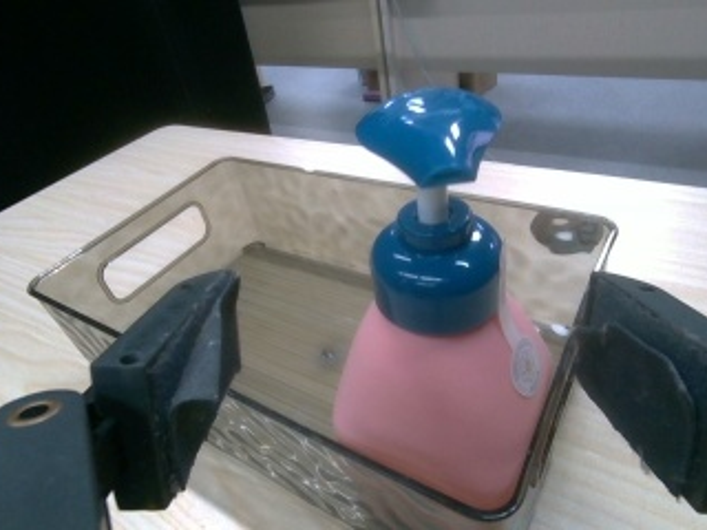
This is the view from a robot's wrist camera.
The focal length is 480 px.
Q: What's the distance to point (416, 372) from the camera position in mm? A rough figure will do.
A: It's 135 mm away.
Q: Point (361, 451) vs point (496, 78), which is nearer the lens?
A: Point (361, 451) is in front.
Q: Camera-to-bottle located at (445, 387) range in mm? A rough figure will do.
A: It's 133 mm away.
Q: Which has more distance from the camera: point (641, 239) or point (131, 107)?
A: My answer is point (131, 107).
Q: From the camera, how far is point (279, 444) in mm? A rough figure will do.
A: The camera is 183 mm from point (279, 444).
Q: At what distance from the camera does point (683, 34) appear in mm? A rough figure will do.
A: That's 1288 mm.
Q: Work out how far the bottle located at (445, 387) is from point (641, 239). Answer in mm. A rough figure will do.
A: About 261 mm apart.
